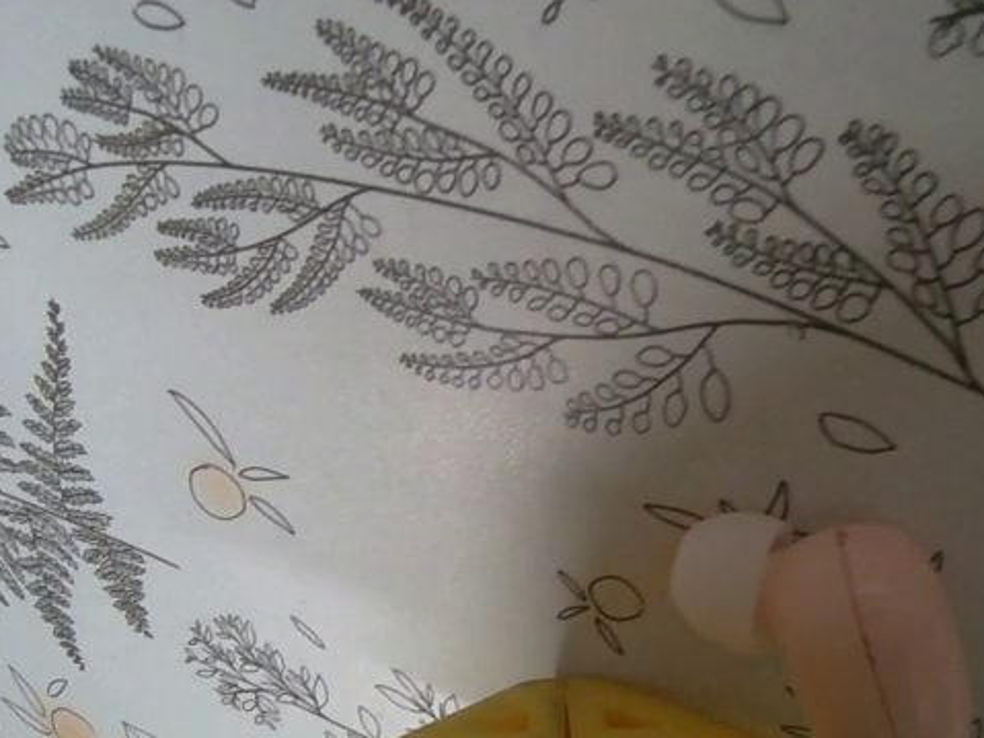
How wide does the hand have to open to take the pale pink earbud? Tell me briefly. The estimated width of the pale pink earbud is 1.7 centimeters.
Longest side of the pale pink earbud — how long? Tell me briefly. The physical length of the pale pink earbud comes to roughly 3.0 centimeters.
